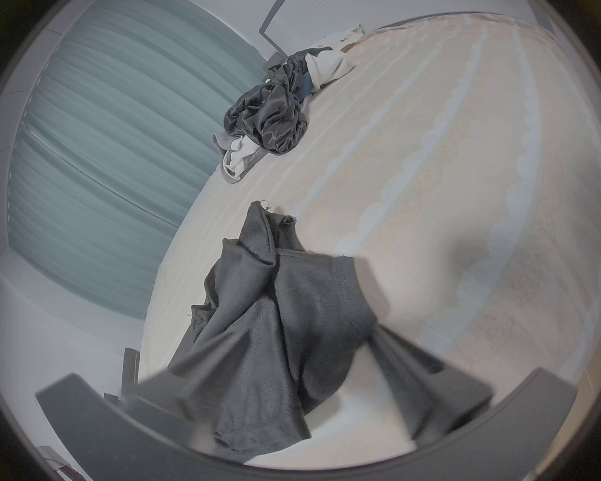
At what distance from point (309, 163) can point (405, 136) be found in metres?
0.118

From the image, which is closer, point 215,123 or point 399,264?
point 399,264

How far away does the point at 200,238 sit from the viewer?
42.7 cm

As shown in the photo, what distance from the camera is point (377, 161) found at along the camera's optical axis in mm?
130

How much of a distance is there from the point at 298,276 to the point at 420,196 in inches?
4.22

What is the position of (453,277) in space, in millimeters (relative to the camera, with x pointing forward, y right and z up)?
(63, 75, -18)

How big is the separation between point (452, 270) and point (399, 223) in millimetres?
42

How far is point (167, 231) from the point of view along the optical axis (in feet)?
4.482

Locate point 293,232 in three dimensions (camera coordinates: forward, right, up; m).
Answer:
(0.170, -0.007, 0.008)

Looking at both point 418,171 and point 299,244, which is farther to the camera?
point 299,244

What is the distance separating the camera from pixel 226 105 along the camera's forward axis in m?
1.102

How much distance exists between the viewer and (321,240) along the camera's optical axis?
0.445 feet

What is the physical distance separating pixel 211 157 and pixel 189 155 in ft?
0.647

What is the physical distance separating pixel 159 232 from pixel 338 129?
1806 millimetres

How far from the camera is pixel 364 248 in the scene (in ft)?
0.350

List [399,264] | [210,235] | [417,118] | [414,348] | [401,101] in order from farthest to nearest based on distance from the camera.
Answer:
[210,235] → [401,101] → [417,118] → [399,264] → [414,348]

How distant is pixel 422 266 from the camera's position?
0.254 feet

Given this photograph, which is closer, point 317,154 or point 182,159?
point 317,154

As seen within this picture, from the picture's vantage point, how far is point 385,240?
0.323ft

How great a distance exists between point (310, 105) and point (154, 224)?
169.9 cm

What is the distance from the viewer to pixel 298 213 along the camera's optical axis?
0.570 ft

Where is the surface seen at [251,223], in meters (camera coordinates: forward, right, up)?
(0.189, -0.056, 0.019)

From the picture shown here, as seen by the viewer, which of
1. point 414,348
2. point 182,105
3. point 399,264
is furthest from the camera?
point 182,105
